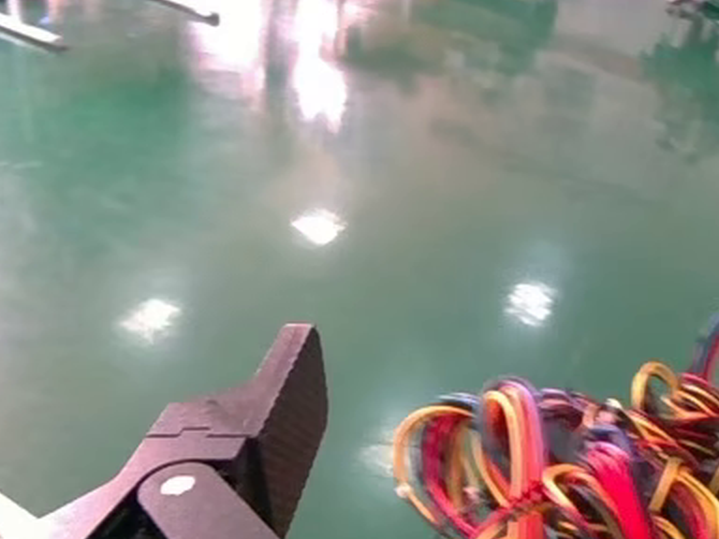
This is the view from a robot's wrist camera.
pixel x=145, y=408 observed depth = 1.9 metres
distance between pixel x=145, y=408 and pixel x=72, y=246 = 0.7 metres
camera depth of pixel x=356, y=425 = 1.9 metres
